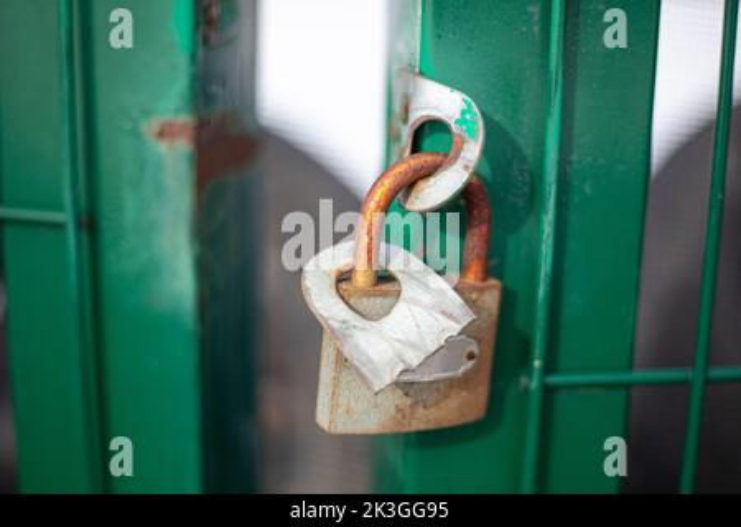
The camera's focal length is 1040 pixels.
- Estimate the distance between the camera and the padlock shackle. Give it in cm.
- 29.8 centimetres from the camera.
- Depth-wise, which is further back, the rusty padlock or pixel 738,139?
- Pixel 738,139 is further away.
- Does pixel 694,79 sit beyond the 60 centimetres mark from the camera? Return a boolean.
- False
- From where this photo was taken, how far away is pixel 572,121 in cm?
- 33.5 centimetres or so.
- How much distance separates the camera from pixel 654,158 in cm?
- Around 34.8 centimetres.
